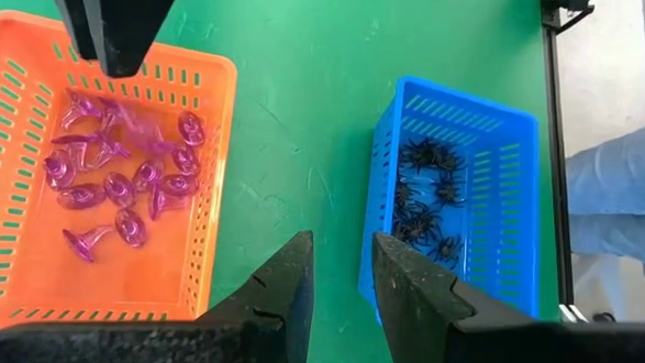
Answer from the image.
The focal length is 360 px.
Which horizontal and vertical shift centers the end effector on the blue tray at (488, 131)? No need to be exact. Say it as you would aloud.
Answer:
Twelve centimetres right / zero centimetres up.
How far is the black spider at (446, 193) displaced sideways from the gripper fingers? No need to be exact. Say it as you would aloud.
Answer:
Ten centimetres right.
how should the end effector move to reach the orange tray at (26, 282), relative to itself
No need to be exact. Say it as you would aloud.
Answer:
Seventeen centimetres left / six centimetres down / seven centimetres forward.
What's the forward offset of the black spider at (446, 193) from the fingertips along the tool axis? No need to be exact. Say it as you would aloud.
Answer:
Seventeen centimetres.
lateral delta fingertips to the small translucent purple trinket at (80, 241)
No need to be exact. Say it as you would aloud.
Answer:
Fourteen centimetres left.
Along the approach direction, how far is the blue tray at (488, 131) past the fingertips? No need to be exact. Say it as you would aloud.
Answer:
Seventeen centimetres.
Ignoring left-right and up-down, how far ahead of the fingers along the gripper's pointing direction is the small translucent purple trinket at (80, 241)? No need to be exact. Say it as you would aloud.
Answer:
Eight centimetres.
